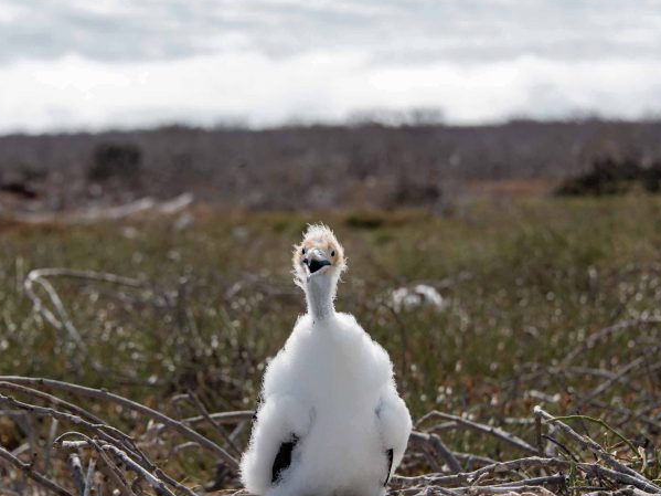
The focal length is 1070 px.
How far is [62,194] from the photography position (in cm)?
2569

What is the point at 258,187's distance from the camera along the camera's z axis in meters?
28.9

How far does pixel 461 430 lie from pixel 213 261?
6005 mm

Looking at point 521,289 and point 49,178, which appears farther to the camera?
point 49,178

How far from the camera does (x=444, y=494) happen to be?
2563mm

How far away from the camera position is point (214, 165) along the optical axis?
39909mm

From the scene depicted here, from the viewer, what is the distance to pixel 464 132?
6842 cm

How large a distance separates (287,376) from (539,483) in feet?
2.34

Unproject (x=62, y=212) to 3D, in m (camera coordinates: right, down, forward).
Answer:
(-5.70, -0.75, 22.75)

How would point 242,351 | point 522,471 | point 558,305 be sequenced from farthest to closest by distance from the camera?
point 558,305 > point 242,351 > point 522,471

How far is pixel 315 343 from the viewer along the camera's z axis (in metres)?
2.68

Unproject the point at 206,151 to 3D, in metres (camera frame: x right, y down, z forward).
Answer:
(-5.88, -4.57, 50.95)

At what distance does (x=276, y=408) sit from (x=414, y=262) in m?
7.16

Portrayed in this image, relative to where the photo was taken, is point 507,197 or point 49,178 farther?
point 49,178

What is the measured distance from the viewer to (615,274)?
7.17 m

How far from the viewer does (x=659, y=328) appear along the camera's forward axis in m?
5.62

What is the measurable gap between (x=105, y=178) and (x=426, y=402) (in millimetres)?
29133

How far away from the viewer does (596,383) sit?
5190mm

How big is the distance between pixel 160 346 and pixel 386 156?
30.2m

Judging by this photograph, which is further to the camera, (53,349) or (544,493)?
(53,349)

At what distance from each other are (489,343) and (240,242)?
8.68 meters

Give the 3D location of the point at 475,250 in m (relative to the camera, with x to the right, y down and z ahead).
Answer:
(1.41, 0.02, 10.42)

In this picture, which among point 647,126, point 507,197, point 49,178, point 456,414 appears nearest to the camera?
point 456,414
